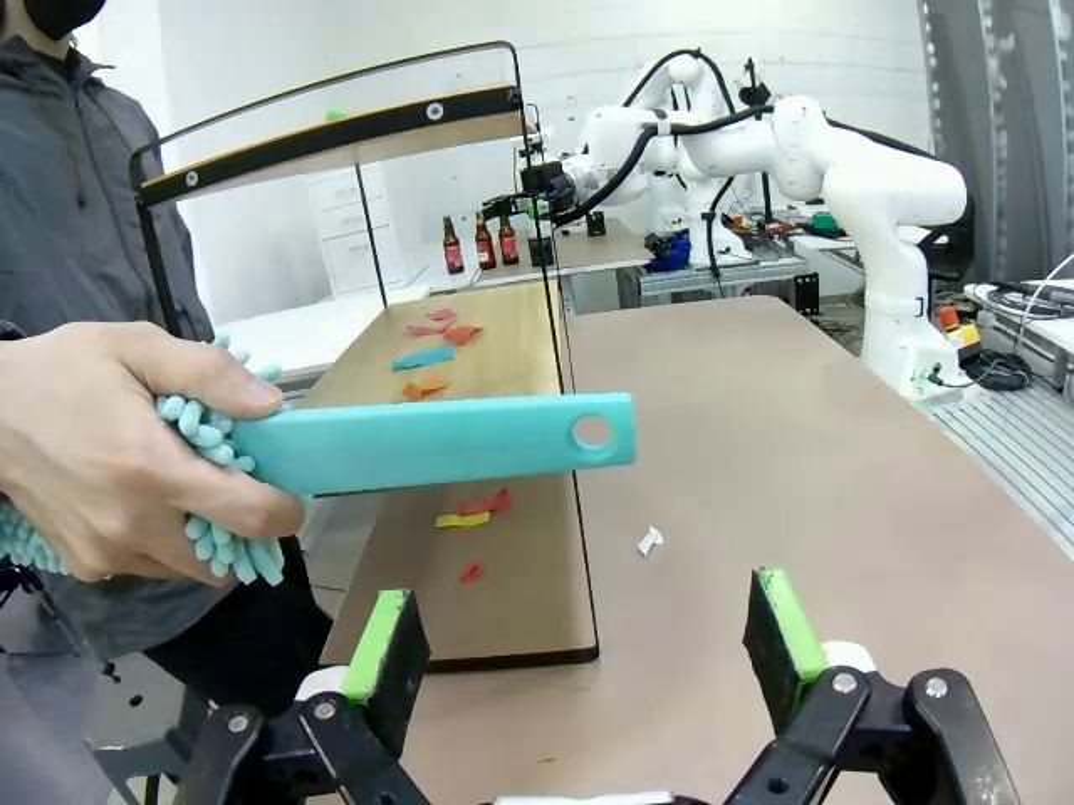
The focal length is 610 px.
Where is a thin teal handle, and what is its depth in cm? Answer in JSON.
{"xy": [323, 451], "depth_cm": 20.0}
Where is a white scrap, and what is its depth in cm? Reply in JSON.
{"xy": [655, 537], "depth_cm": 48.4}
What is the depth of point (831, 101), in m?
2.720
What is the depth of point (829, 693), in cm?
8.5
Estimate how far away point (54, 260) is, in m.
0.342
